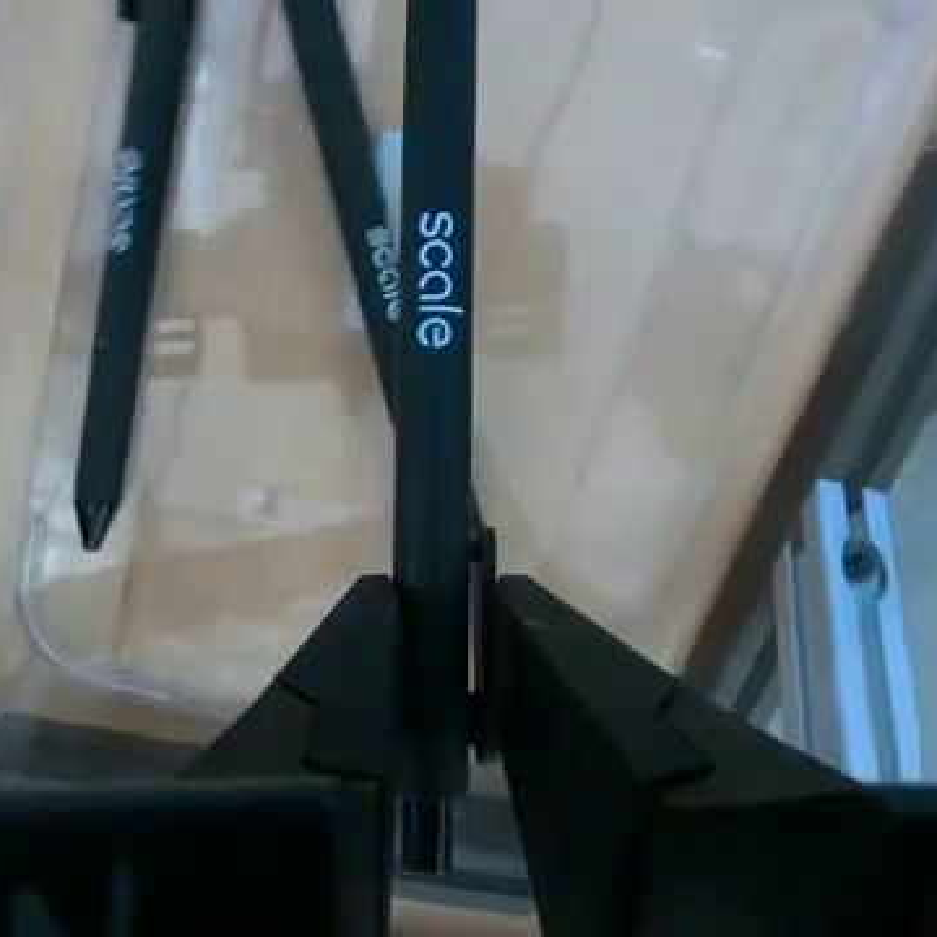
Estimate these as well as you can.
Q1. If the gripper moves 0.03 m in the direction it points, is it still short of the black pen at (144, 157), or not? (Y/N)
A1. Y

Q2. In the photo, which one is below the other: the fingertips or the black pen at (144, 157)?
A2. the fingertips

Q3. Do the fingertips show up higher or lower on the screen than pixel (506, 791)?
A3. higher

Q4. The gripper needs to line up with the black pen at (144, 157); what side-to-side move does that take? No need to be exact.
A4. left by 5 cm

